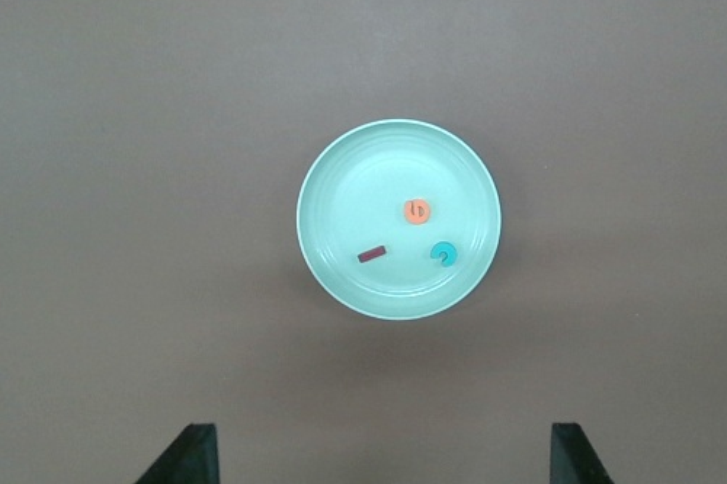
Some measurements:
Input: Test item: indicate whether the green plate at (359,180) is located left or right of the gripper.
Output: left
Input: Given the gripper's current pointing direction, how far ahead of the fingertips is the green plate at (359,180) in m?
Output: 0.400 m
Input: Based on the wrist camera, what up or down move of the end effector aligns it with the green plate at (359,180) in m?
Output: 0.069 m up
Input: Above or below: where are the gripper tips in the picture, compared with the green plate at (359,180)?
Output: below
